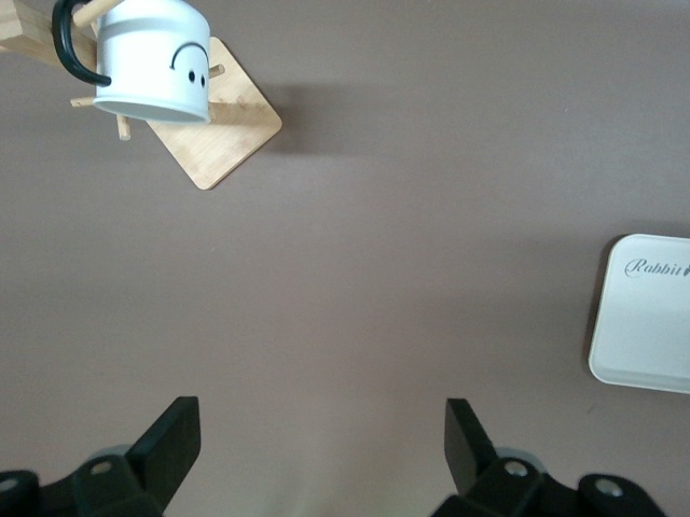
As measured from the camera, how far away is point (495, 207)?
1.952ft

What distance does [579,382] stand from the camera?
621 millimetres

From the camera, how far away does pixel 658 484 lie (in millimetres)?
633

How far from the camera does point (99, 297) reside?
0.678 m

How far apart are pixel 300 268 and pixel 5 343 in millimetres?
533

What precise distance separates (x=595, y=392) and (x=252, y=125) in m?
0.644

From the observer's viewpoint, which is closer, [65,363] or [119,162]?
[119,162]

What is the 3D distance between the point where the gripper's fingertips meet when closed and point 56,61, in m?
0.349

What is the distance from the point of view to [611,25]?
1.786 feet

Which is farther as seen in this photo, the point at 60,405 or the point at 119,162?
the point at 60,405

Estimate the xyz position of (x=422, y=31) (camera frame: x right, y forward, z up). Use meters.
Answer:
(0.101, 0.568, 0.317)

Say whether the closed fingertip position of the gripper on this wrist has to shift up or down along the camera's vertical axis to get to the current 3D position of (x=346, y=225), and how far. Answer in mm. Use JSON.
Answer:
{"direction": "up", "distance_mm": 118}

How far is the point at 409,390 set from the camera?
65.0 centimetres

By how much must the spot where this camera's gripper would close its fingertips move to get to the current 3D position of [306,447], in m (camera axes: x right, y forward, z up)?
(-0.058, 0.519, -0.241)

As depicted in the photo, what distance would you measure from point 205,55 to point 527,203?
453 mm

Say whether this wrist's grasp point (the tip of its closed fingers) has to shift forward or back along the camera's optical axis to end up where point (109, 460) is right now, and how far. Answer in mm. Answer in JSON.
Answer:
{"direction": "back", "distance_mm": 54}

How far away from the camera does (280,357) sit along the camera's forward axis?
2.175ft

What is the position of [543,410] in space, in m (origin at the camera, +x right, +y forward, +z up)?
(0.298, 0.633, -0.226)

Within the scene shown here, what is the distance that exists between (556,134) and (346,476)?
0.614 metres

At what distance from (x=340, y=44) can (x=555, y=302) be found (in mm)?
481

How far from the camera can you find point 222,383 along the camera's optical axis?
0.680 m

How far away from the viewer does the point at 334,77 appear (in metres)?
0.589

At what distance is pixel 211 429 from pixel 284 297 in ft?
0.864

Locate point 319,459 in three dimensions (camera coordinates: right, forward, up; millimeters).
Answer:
(-47, 684, -323)

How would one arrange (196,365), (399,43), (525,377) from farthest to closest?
(196,365), (525,377), (399,43)

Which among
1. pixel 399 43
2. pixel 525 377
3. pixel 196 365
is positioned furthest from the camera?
pixel 196 365

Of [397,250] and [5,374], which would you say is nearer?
[397,250]
